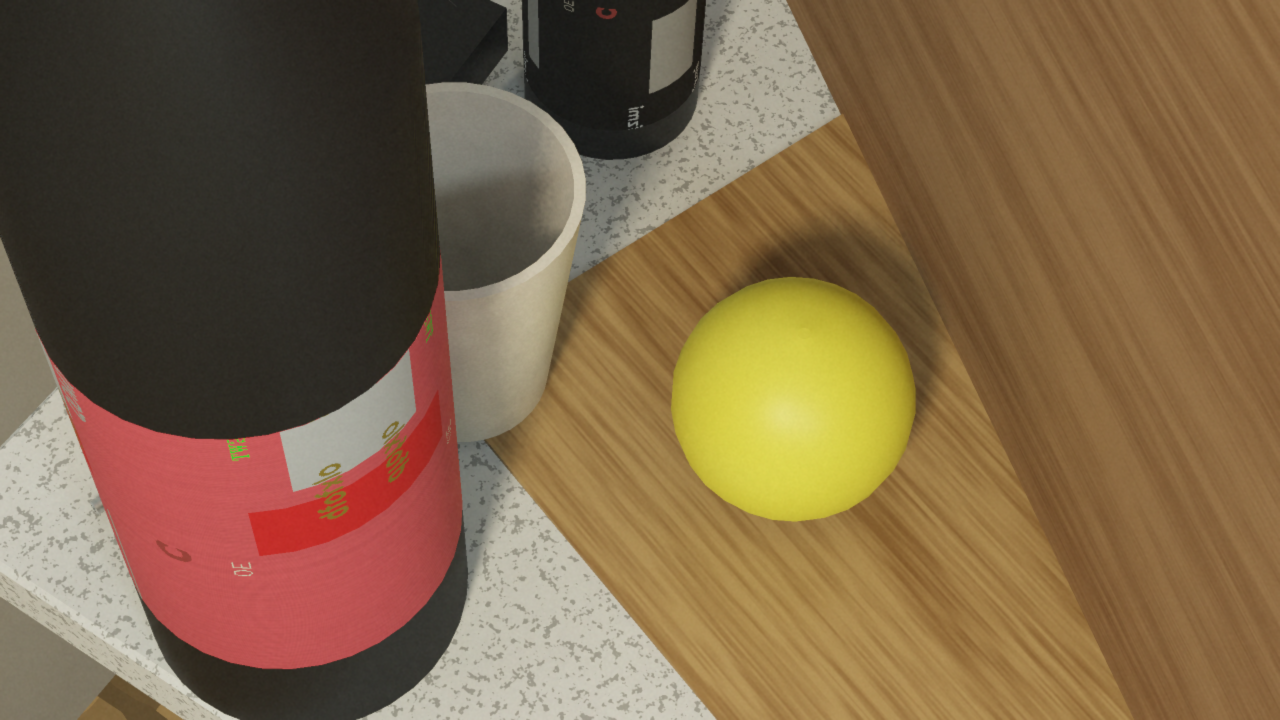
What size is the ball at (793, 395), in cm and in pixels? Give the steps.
Real size ≈ 6.5 cm
Endpoints: (760, 516), (824, 282)
Apparent size = √((824 − 760)² + (516 − 282)²) = 243 px
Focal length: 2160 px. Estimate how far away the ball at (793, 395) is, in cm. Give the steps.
Depth = focal length × real size / apparent size = 2160 × 6.5 / 243 = 57.8 cm
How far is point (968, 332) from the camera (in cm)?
62.8
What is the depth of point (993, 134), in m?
0.570
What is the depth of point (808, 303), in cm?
57.1
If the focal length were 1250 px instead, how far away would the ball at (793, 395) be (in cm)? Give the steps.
Depth = focal length × real size / apparent size = 1250 × 6.5 / 243 = 33.4 cm
